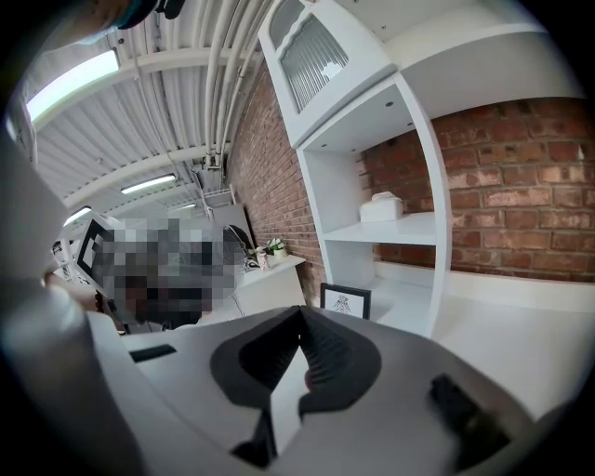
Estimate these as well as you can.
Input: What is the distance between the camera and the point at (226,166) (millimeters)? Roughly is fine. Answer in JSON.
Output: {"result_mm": 2991}
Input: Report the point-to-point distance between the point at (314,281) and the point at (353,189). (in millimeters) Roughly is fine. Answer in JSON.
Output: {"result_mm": 859}
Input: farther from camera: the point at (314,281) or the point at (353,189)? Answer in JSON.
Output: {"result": "point at (314,281)"}
